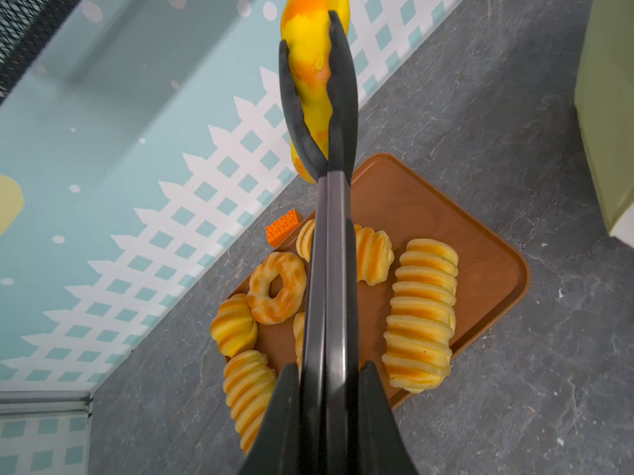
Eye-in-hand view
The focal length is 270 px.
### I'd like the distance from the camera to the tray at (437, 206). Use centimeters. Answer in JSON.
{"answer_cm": 33.4}

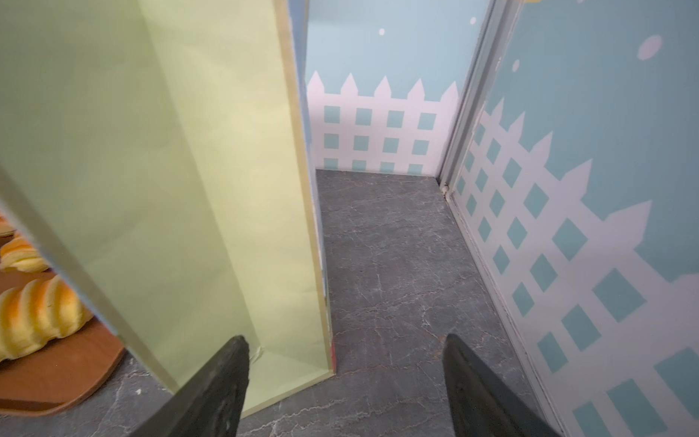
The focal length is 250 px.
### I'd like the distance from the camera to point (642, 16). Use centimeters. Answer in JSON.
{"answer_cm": 19.8}

